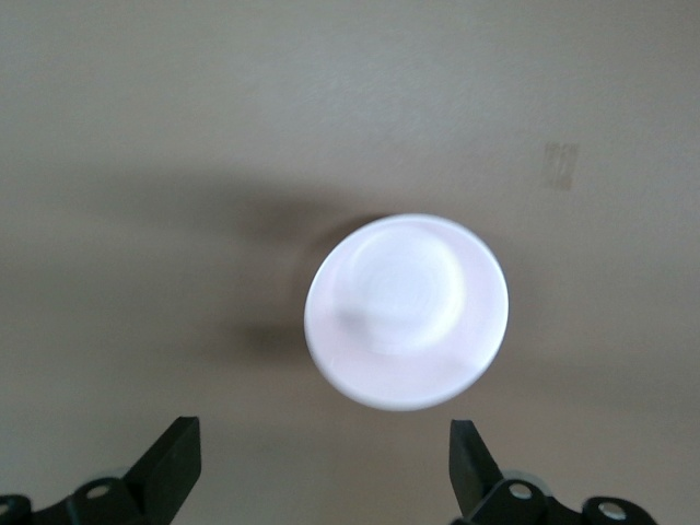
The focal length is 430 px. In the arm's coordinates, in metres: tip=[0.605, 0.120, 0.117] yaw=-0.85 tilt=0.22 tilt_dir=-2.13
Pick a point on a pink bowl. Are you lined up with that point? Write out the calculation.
Pink bowl: at (407, 311)
Where the gripper would land: (325, 306)
Gap right in the image ~ 0.056 m
Gap up in the image ~ -0.008 m
Image right, in the arm's axes = (cos(yaw), sin(yaw)) = (cos(-0.85), sin(-0.85)) = (0.660, -0.751)
Image up, in the arm's axes = (-sin(yaw), cos(yaw)) = (0.751, 0.660)
Move = gap right * image right + gap up * image up = 0.056 * (0.660, -0.751) + (-0.008) * (0.751, 0.660) = (0.031, -0.047) m
New position = tip + move = (0.605, 0.120) + (0.031, -0.047) = (0.636, 0.073) m
Distance to move = sqrt(0.031**2 + (-0.047)**2) = 0.056 m
Lined up (within 0.02 m)? 0.056 >= 0.02, so no
